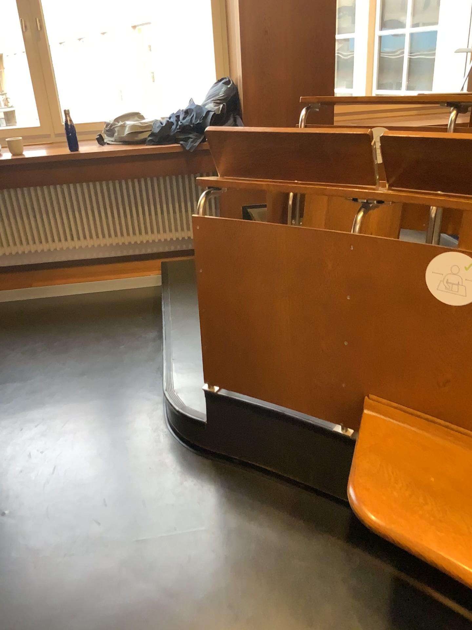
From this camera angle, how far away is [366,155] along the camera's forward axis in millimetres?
1440

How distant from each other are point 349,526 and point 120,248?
2864 mm

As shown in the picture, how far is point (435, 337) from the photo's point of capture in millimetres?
1380

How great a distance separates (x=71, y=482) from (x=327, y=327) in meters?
1.19

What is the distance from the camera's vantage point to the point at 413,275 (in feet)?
4.48

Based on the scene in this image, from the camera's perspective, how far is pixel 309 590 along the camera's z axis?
1.57 metres

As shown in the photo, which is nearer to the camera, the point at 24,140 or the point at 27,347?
the point at 27,347

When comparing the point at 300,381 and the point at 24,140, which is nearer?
the point at 300,381

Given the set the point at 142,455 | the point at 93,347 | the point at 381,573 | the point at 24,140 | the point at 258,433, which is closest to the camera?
the point at 381,573

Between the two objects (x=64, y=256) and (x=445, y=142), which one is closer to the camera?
(x=445, y=142)

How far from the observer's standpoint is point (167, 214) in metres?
3.95

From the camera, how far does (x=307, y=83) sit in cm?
335

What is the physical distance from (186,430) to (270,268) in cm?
90

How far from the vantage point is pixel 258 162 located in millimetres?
1648

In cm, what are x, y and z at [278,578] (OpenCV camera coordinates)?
(13, 83, 161)

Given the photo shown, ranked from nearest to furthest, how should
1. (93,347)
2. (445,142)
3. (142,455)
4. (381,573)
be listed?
(445,142) < (381,573) < (142,455) < (93,347)

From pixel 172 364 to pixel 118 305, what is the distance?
122 cm

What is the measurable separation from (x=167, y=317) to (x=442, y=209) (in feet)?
5.26

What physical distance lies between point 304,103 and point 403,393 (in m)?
2.45

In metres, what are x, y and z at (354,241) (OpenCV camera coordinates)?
(0.32, -0.18, 1.42)

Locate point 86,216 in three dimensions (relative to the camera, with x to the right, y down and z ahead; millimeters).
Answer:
(-1099, -675, 3861)

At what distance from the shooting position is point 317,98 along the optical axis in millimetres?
3389

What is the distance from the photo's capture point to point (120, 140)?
3656 mm
